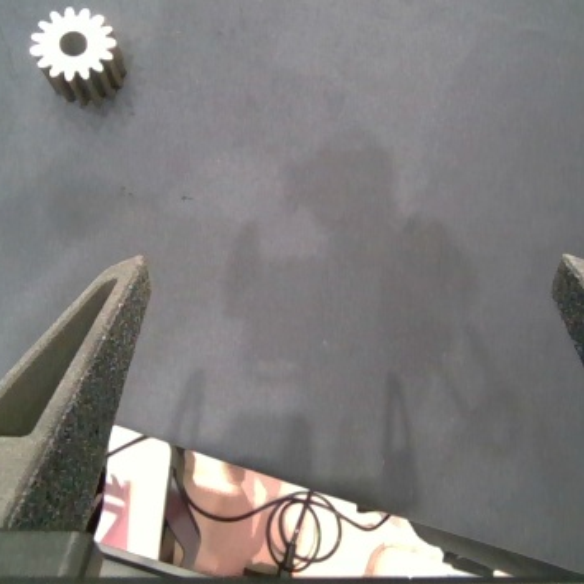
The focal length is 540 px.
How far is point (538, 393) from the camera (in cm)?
28.9
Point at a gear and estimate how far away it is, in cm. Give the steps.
Pixel: (76, 51)
Edge pixels: (47, 78), (111, 32)
Apparent size = √((111 − 47)² + (78 − 32)²) = 79 px
Real size ≈ 4.1 cm
Depth = focal length × real size / apparent size = 540 × 4.1 / 79 = 28.0 cm
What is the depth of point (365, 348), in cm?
28.5
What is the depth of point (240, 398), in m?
0.28
